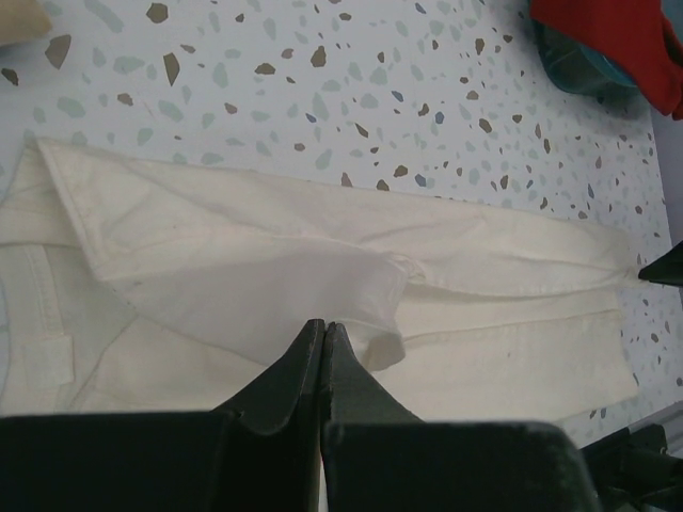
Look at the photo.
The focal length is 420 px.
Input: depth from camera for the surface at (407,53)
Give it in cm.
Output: around 44.6 cm
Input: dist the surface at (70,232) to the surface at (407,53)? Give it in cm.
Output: around 36.4 cm
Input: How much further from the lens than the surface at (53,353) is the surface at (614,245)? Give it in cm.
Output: around 32.6 cm
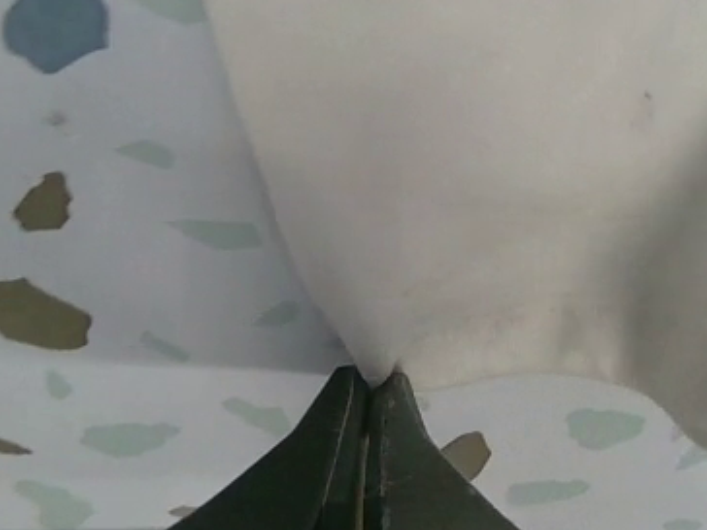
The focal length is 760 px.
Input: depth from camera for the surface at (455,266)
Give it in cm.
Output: around 14.1 cm
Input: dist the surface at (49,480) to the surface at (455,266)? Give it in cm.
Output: around 10.5 cm
